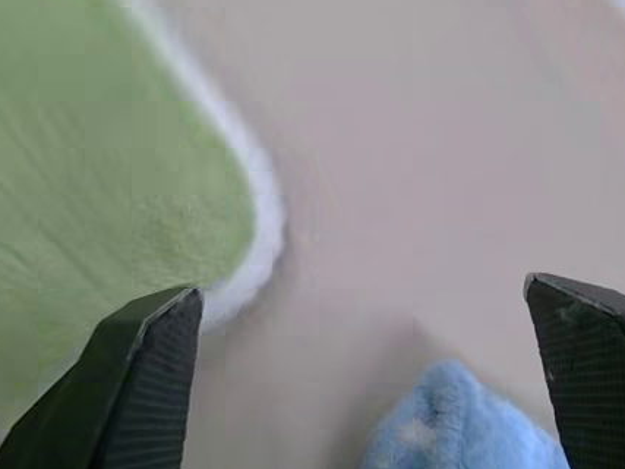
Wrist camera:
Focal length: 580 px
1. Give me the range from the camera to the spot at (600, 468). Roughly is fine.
8 centimeters.
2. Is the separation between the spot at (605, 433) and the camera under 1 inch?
No.
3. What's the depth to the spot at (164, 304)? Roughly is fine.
9 centimeters.
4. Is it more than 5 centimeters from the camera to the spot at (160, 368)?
Yes.
